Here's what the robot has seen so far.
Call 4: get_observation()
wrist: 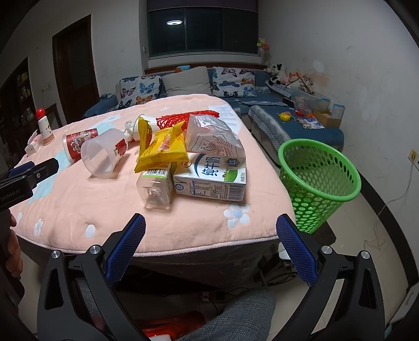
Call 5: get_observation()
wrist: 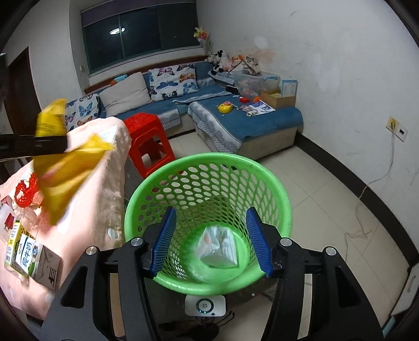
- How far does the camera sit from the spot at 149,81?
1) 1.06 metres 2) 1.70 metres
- 2)
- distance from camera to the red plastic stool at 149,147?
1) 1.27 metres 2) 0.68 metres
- 1)
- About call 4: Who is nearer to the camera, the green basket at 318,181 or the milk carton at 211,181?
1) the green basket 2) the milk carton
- 2)
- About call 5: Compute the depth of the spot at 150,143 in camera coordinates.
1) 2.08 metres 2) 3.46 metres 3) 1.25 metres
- 3)
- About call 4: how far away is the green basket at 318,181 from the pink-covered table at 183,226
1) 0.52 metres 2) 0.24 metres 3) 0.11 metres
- 1)
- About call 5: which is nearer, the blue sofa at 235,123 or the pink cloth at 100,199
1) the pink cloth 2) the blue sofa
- 1)
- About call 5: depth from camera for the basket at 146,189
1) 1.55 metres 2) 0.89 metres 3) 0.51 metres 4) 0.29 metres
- 4)
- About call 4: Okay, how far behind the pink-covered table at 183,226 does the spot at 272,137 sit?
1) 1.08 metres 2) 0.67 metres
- 1)
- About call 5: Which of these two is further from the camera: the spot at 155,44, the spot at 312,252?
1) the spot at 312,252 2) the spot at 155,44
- 2)
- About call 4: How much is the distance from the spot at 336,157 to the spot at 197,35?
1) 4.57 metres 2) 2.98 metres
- 2)
